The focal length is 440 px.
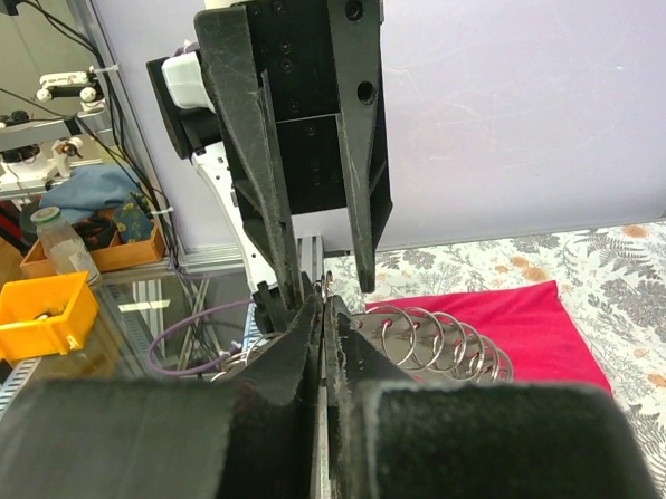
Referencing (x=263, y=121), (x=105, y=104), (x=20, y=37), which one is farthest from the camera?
(x=20, y=37)

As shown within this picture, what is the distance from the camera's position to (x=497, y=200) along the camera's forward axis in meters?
0.868

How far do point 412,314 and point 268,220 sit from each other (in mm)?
529

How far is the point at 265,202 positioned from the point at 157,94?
1.425ft

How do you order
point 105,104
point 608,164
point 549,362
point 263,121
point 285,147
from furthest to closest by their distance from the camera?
point 608,164 → point 105,104 → point 549,362 → point 285,147 → point 263,121

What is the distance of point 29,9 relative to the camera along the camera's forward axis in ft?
2.164

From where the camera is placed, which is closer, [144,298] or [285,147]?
[285,147]

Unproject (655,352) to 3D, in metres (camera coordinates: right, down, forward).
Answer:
(0.439, 0.140, 0.594)

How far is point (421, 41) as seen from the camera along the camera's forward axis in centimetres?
69.3

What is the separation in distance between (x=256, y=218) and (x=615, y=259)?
752 millimetres

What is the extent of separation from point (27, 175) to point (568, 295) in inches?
53.89

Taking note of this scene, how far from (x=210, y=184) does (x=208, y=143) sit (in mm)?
51

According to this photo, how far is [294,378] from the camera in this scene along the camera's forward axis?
77mm

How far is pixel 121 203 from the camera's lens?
0.966 metres

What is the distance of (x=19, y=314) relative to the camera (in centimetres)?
75.2

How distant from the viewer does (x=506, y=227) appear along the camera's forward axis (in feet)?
2.967

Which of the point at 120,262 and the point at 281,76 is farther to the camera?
the point at 120,262

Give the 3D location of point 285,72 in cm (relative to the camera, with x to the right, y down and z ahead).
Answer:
(-2.1, -7.7, 18.8)

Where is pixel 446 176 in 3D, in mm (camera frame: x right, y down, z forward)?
(216, -138, 834)

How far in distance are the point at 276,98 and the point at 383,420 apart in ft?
0.599

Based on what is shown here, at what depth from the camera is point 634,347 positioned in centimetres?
60.2

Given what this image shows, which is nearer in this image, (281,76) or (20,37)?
(281,76)

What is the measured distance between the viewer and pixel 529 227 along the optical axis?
35.73 inches
